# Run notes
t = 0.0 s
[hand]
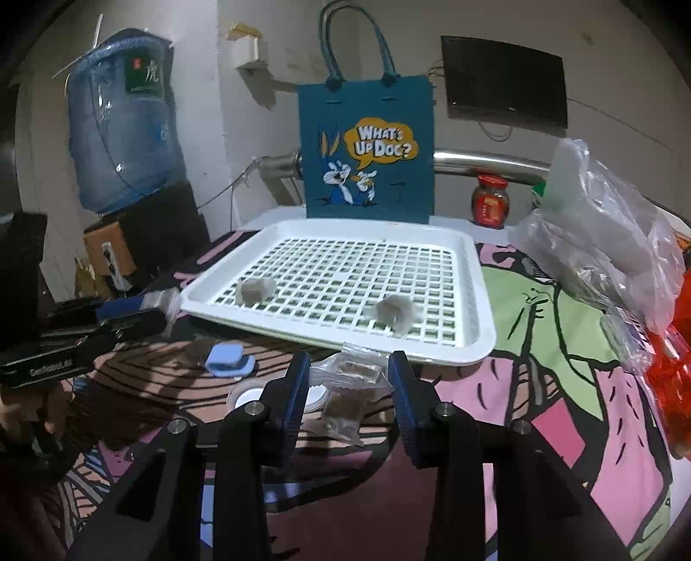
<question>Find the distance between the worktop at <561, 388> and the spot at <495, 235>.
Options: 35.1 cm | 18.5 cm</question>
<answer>35.1 cm</answer>
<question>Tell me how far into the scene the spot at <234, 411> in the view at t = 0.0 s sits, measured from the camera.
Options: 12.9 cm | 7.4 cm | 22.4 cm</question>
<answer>7.4 cm</answer>
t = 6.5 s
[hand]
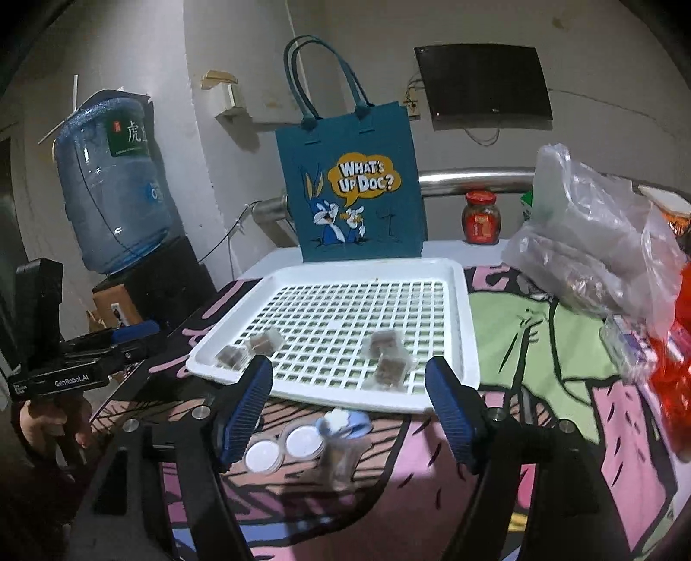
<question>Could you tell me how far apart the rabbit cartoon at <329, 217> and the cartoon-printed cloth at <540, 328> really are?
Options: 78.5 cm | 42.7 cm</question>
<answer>42.7 cm</answer>
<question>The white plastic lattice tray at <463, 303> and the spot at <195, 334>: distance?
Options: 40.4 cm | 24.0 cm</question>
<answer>40.4 cm</answer>
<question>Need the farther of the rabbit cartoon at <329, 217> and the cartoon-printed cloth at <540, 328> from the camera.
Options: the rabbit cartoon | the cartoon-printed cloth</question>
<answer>the rabbit cartoon</answer>
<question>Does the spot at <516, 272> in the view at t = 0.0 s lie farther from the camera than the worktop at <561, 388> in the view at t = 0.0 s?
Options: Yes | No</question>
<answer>Yes</answer>
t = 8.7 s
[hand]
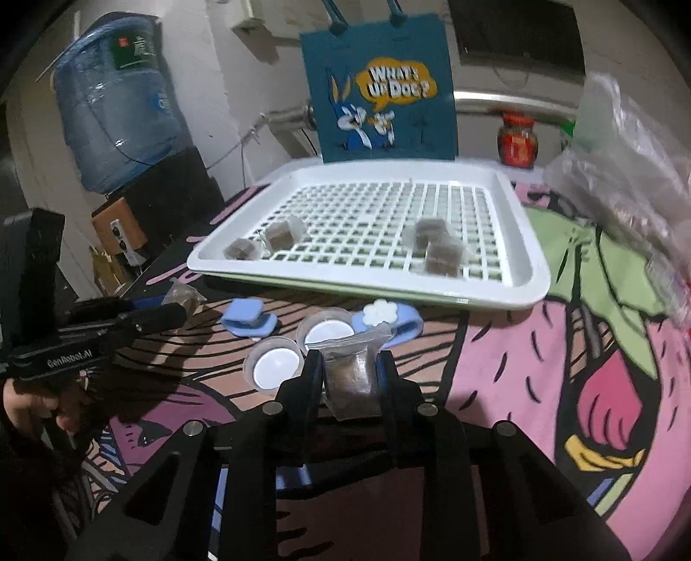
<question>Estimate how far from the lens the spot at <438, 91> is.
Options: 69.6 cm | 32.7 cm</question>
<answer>32.7 cm</answer>
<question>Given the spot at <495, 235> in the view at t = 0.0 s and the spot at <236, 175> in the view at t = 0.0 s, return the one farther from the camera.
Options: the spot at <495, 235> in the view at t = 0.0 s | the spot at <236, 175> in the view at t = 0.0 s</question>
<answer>the spot at <236, 175> in the view at t = 0.0 s</answer>
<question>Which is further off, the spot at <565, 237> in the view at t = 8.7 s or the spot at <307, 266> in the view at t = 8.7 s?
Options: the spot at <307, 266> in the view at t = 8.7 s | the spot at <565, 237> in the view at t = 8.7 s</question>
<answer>the spot at <565, 237> in the view at t = 8.7 s</answer>
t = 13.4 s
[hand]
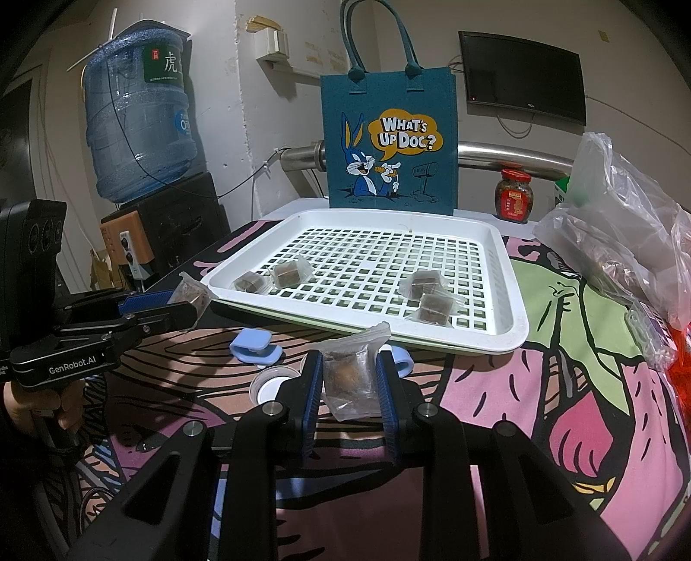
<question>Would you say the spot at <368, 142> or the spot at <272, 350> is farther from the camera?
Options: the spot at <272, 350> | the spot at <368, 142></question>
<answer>the spot at <368, 142></answer>
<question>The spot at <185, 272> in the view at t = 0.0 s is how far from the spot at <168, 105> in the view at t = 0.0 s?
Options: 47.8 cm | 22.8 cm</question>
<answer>47.8 cm</answer>
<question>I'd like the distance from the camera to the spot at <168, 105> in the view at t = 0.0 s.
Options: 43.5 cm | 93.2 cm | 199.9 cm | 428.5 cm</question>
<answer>43.5 cm</answer>
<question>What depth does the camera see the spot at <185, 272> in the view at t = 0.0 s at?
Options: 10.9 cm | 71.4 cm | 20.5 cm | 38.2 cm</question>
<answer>38.2 cm</answer>
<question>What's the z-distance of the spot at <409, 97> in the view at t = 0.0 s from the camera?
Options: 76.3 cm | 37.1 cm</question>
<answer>37.1 cm</answer>
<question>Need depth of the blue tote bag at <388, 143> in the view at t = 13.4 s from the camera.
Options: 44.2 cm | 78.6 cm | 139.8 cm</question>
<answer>44.2 cm</answer>
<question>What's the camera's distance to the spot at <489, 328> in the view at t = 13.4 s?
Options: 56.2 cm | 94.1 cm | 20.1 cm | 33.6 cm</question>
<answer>20.1 cm</answer>
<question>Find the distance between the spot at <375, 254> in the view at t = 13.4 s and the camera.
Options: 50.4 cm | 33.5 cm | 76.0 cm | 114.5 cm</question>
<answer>33.5 cm</answer>
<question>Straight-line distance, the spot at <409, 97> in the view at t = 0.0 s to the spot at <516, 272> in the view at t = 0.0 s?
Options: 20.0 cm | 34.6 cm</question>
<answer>34.6 cm</answer>
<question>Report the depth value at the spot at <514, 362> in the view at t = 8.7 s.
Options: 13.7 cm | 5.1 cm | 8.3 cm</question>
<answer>13.7 cm</answer>
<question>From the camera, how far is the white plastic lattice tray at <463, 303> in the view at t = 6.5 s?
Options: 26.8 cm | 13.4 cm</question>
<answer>26.8 cm</answer>
